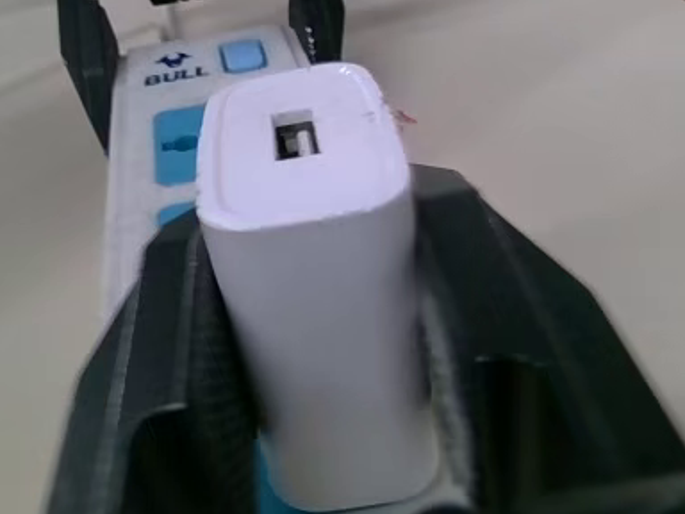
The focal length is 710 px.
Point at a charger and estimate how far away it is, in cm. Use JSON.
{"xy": [305, 209], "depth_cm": 6.9}
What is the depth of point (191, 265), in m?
0.08
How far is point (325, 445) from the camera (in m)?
0.08
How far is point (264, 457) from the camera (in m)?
0.09
